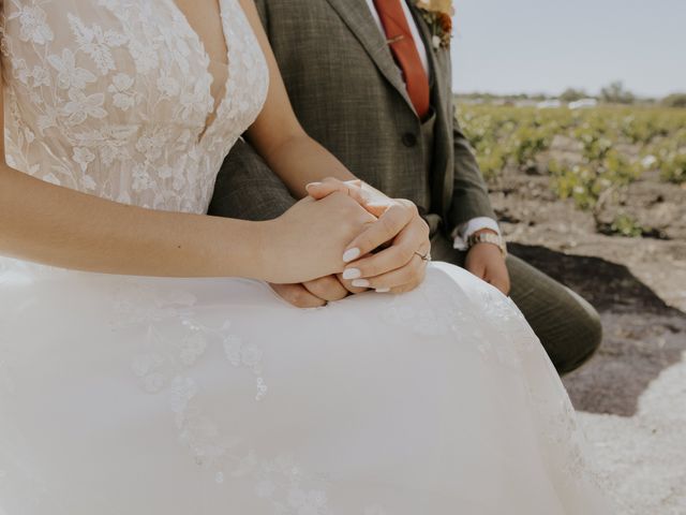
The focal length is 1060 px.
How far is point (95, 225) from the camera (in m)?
1.102
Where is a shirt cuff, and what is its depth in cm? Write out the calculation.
Location: (471, 230)
Edge pixels: (452, 244), (494, 220)
Size in the image = sqrt((494 - 452)^2 + (244 - 220)^2) = 48 px
Physical size: about 7.5 cm
Distance = focal length * physical size / size in the image = 1060 * 7.5 / 48 = 165.6 cm
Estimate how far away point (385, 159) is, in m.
1.574
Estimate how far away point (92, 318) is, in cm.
109.7
